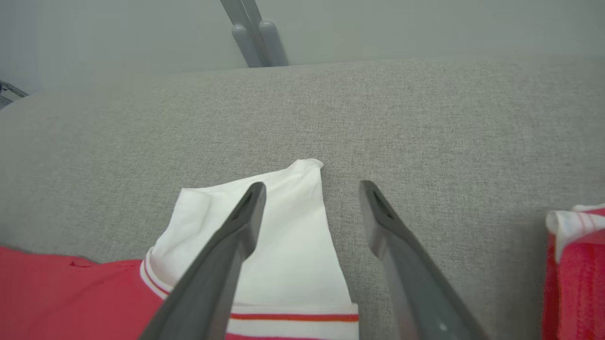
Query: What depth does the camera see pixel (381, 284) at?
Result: 14.6 cm.
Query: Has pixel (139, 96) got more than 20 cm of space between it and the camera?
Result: Yes.
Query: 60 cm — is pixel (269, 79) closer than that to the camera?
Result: Yes.
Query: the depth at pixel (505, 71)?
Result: 20.9 cm.
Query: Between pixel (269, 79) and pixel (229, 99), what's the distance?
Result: 5.0 cm.
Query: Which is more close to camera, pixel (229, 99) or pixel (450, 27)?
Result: Pixel (229, 99).
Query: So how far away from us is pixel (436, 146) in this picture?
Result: 18.2 cm.
